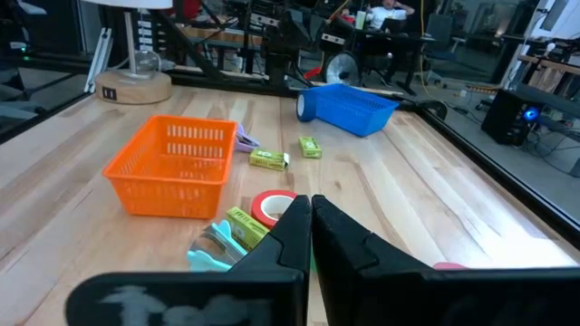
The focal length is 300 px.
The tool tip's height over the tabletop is 0.148 m.
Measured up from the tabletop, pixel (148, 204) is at 0.017 m.
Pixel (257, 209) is 0.016 m above the tabletop.
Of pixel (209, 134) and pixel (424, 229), pixel (209, 134) is higher.
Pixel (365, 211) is 0.000 m above the tabletop.
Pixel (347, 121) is 0.022 m above the tabletop.
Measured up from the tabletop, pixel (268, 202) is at 0.017 m.
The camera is 0.217 m above the tabletop.
